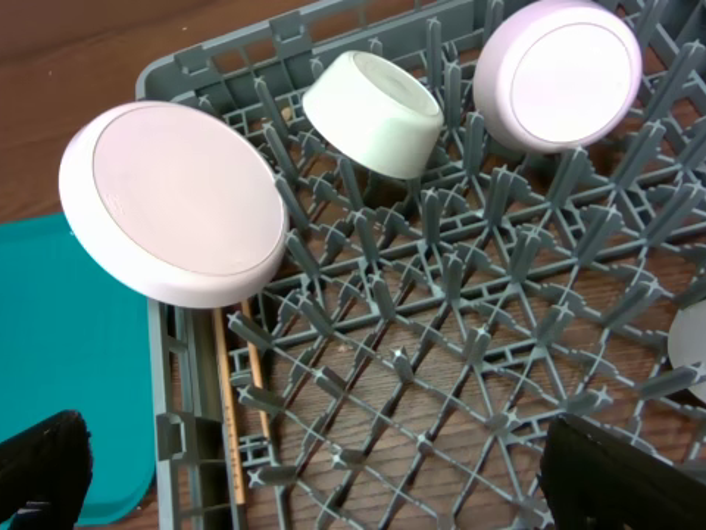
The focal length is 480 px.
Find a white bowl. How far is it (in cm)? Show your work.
Position in the image: (169, 198)
Edges: (83, 128), (267, 281)
Apparent size = √((267 − 83)² + (281 − 128)²) = 239 px
Real size ≈ 17.4 cm
Distance from the camera = focal length × real size ÷ apparent size = 480 × 17.4 ÷ 239 = 34.9 cm
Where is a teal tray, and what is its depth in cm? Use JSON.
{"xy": [0, 331], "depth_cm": 50.0}
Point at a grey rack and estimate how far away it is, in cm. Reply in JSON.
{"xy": [431, 299], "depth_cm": 39.1}
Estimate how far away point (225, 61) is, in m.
0.476
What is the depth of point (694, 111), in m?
0.402
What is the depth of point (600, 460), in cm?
7.6
